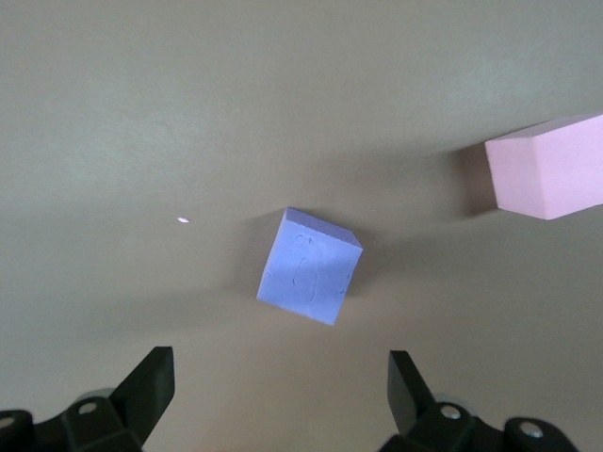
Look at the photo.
Quick one: in the hand's frame, is the pink block at pixel (545, 165) up or down from the tool line, and how far? In cm, please.
=> 9.8cm up
How do I reposition the tool tip sideways and up or down so it's aimed at the light blue block at pixel (313, 259)? In cm, please.
=> 1.6cm right / 3.4cm up
How far ahead of the fingertips, along the approach axis, is the pink block at pixel (545, 165)? In cm, please.
=> 8.8cm
How far in front of the end effector tip, along its axis, is the light blue block at pixel (313, 259)? In cm, please.
=> 9.1cm
The pink block at pixel (545, 165), left of the hand or right of it?
=> right
